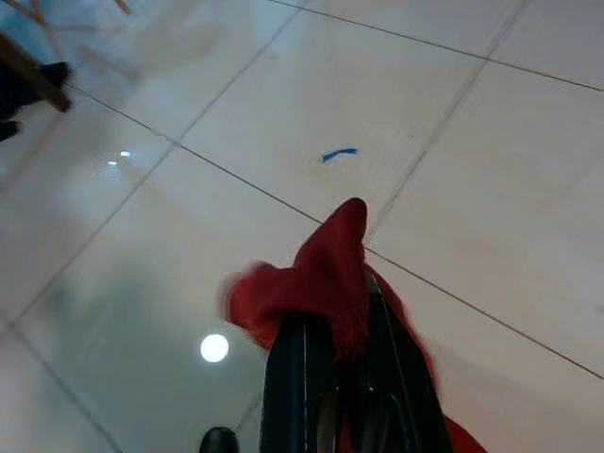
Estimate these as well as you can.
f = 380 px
camera to pixel [386, 155] distance pls
Approximately 90.5 cm
I want to know how far pixel [286, 201] is from the camera.
Approximately 90.1 cm
Of pixel [34, 268] and pixel [27, 404], which has the smaller depth?
Pixel [27, 404]
Can you tell how far pixel [458, 318] is from the camera?
Approximately 75.4 cm
Compute the depth of pixel [317, 185] in camera coordinates.
Approximately 90.3 cm
Depth to pixel [114, 182], please.
Approximately 103.7 cm
Please give distance of pixel [286, 201] from pixel [114, 182].
Approximately 49.3 cm
